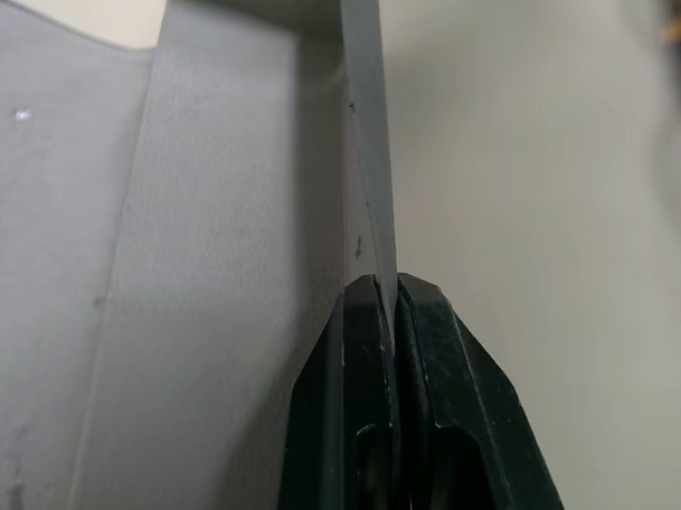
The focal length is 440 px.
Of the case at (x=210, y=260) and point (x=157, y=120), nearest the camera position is the case at (x=210, y=260).
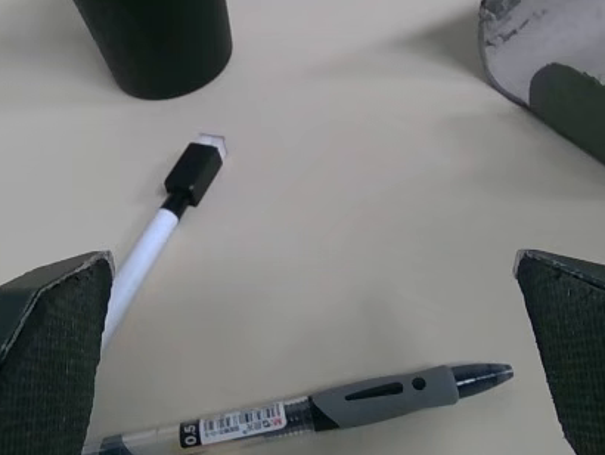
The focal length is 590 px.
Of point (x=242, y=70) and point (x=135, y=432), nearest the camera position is point (x=135, y=432).
